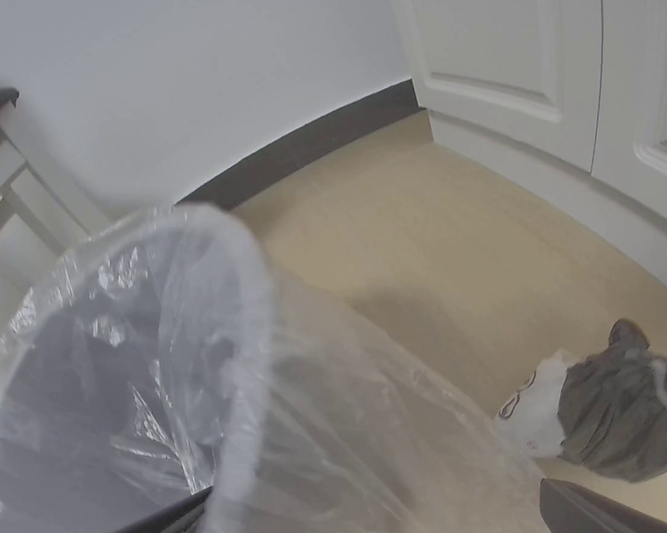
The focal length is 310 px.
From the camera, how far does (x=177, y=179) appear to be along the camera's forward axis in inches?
28.24

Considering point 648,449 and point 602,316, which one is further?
point 602,316

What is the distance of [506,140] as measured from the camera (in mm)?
415

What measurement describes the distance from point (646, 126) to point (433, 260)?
0.286m

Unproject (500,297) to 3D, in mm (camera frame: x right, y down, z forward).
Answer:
(187, 30, 319)

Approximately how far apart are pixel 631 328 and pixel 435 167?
46.6cm

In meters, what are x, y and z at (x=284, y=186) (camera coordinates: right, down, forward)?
(-0.119, -0.193, 0.766)

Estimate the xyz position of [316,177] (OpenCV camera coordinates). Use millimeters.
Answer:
(-42, -203, 728)

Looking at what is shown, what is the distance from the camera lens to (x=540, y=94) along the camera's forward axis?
30.0 centimetres

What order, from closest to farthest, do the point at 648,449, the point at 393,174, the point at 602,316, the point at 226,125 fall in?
the point at 648,449 < the point at 602,316 < the point at 393,174 < the point at 226,125

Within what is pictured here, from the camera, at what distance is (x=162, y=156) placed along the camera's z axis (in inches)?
26.78

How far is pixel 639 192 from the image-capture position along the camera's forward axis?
0.717 ft

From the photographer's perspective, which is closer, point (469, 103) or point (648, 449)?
point (648, 449)

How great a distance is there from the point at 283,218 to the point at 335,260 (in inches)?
8.48

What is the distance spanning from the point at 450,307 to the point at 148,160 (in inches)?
27.94

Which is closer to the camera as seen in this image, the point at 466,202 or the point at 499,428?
the point at 499,428

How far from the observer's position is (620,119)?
0.210 metres

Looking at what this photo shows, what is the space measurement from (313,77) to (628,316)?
74.9 centimetres

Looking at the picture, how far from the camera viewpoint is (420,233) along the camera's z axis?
44.8 cm

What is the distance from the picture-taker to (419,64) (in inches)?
19.75

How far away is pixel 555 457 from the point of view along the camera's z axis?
18.4 centimetres

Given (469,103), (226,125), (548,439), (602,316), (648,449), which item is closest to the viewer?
(648,449)

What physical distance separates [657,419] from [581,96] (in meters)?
0.313
